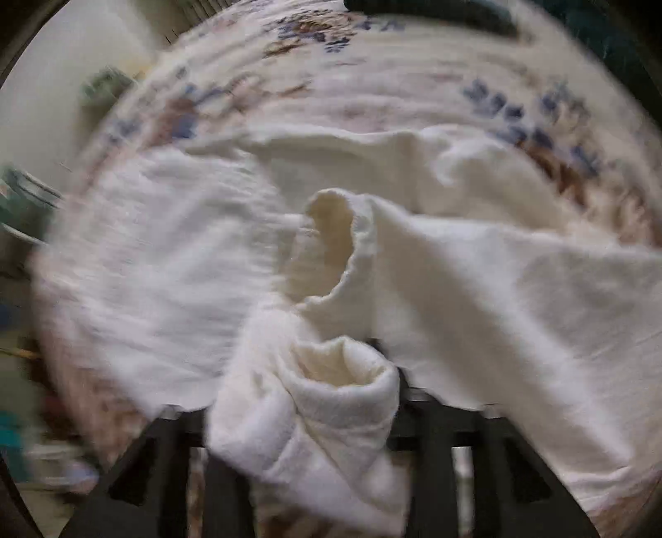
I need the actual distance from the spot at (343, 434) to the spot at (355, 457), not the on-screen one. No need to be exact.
9 mm
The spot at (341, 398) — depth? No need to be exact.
63 mm
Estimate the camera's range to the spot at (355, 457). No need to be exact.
61 mm
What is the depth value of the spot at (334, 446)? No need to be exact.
63 mm
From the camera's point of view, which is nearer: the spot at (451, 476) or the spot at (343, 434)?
the spot at (451, 476)
